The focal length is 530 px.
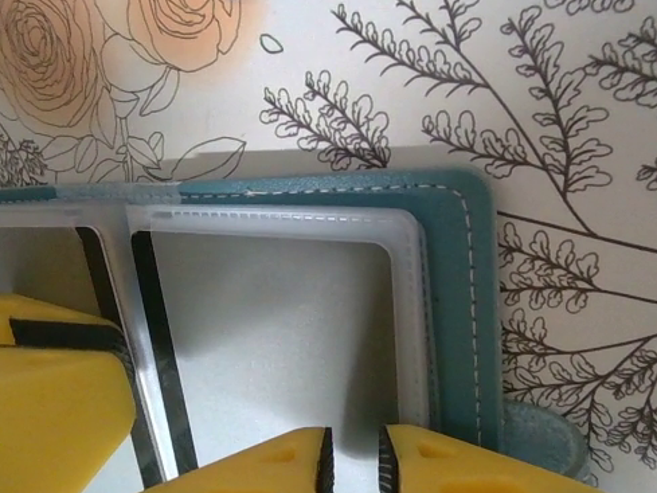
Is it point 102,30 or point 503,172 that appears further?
point 102,30

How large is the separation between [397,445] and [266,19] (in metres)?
0.072

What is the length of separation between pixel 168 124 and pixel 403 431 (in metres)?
0.073

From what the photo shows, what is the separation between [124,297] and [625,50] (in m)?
0.105

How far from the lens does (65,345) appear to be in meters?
0.111

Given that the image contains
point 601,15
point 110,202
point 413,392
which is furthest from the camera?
point 110,202

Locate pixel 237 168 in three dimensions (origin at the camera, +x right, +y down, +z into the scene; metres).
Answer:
(-0.017, -0.015, 0.101)

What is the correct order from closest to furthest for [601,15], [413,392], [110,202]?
[601,15] < [413,392] < [110,202]

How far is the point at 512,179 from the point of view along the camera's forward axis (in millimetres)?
77

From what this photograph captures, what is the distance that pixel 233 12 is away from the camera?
90 millimetres

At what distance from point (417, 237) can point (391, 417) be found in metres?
0.035

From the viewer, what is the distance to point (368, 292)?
0.089 m

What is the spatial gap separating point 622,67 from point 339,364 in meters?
0.065

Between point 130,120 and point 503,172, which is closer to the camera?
point 503,172

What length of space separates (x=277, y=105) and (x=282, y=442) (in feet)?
0.184

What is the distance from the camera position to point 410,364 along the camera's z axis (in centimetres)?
8.9

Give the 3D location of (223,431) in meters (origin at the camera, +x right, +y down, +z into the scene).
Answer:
(-0.023, 0.041, 0.117)

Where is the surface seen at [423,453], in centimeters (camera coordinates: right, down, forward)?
(1.4, 3.1, 7.8)

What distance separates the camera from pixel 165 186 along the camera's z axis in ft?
0.363

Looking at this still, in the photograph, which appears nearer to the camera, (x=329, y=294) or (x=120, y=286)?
(x=329, y=294)

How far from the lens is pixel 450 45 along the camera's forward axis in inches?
2.97

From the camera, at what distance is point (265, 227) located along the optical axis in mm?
95

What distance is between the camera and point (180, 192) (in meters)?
0.108
